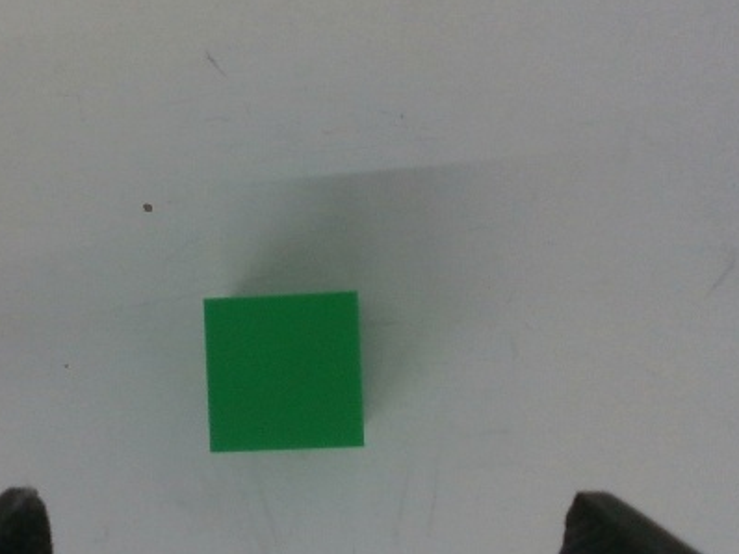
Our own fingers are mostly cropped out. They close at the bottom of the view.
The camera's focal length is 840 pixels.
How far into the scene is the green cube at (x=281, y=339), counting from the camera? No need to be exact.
27 centimetres, roughly.

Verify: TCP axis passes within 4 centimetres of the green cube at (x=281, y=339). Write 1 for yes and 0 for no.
1

